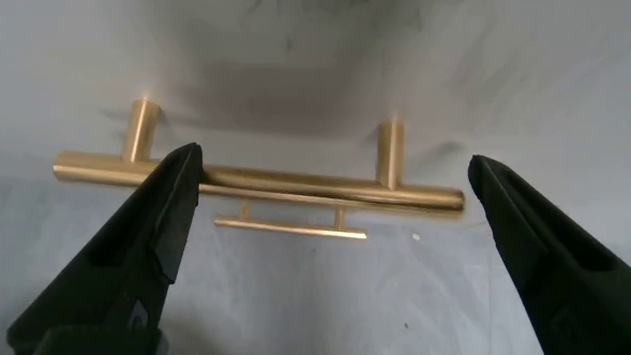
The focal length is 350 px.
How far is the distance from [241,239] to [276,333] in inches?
5.28

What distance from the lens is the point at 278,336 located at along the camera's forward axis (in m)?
0.47

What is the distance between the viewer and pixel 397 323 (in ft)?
1.59

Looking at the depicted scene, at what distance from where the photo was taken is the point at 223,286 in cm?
48.1

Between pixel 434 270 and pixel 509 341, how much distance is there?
144mm

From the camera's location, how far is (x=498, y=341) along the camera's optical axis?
49.2cm

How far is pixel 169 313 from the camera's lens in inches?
18.71

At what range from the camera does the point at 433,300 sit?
492mm

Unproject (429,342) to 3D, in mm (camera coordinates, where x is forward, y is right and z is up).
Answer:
(485, 157, -228)

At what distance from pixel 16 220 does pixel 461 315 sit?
648 millimetres

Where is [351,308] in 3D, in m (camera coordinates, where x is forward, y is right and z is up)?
(0.484, 0.050, -0.179)

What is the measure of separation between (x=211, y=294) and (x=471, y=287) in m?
0.36

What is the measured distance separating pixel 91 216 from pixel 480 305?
0.57 meters

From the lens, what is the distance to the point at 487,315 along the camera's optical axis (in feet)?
1.62

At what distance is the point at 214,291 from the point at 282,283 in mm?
93

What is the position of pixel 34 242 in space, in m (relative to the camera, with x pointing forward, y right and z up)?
(0.494, -0.399, -0.093)

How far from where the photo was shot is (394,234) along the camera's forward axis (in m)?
0.50

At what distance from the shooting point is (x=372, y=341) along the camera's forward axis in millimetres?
481
